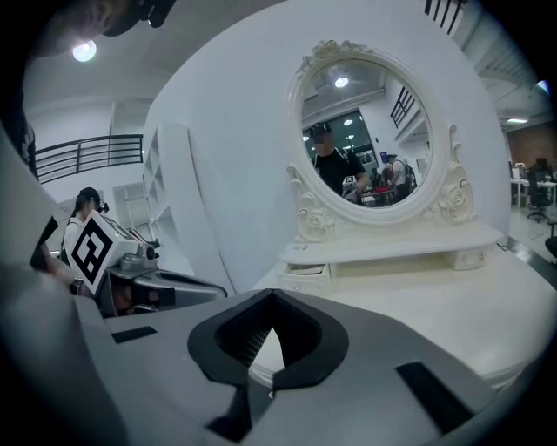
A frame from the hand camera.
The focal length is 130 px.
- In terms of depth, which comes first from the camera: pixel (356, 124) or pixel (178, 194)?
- pixel (356, 124)
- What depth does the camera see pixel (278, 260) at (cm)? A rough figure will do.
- 69 centimetres
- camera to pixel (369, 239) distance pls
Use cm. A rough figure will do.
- 40 centimetres
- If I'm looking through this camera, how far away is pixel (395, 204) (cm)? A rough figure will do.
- 35 centimetres
